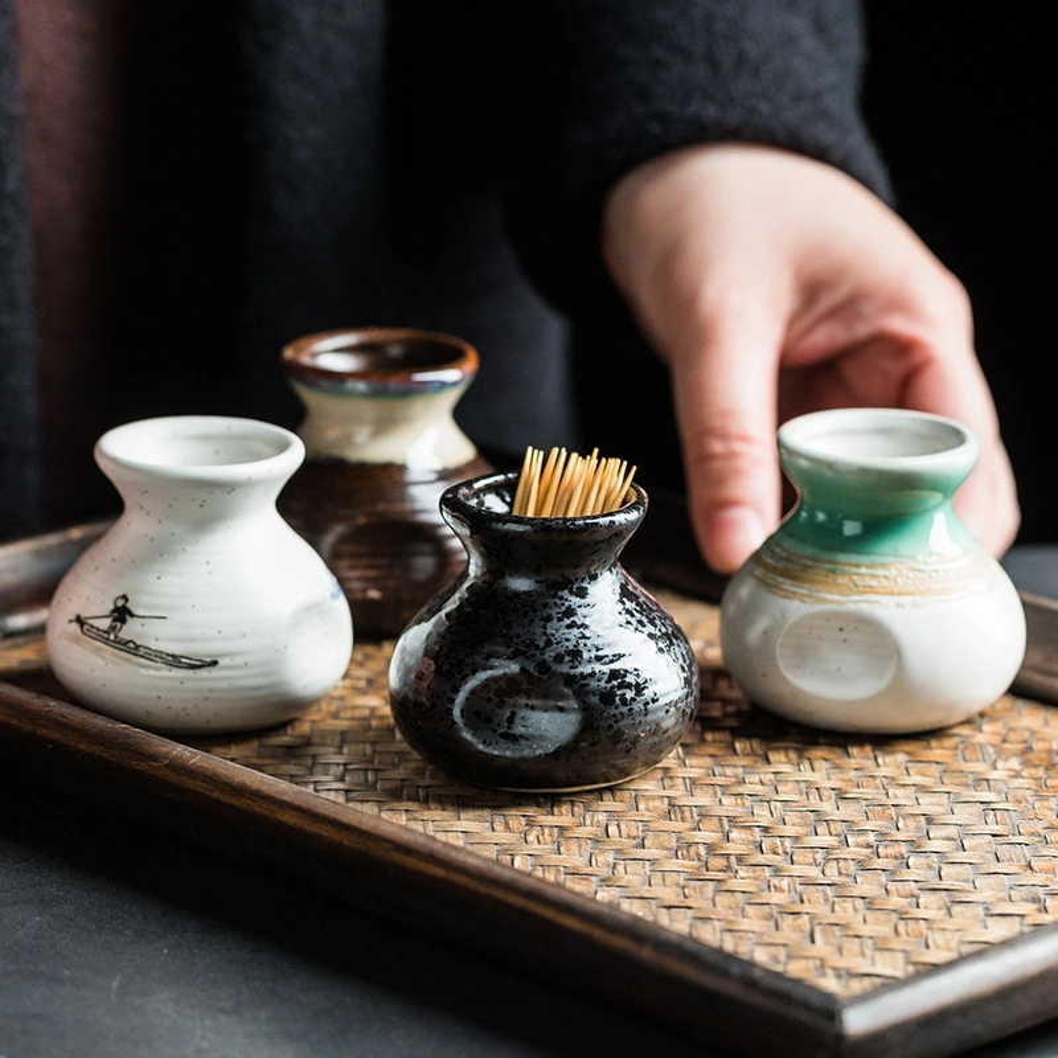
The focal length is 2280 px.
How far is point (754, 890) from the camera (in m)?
0.408
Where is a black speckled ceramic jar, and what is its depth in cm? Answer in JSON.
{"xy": [542, 653], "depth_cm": 43.7}
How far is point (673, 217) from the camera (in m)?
0.610
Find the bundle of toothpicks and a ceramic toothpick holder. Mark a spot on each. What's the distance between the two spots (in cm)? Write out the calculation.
Bundle of toothpicks: pixel (570, 484), depth ≈ 45.4 cm
Ceramic toothpick holder: pixel (872, 583), depth ≈ 46.8 cm
Offset across the image ≈ 6.5 cm
Depth offset = 46.8 - 45.4 = 1.4 cm
Distance = sqrt(offset across the image^2 + depth offset^2) = sqrt(6.5^2 + 1.4^2) = 6.6 cm
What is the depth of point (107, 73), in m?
0.643
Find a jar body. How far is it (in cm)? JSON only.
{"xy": [200, 599], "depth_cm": 46.3}
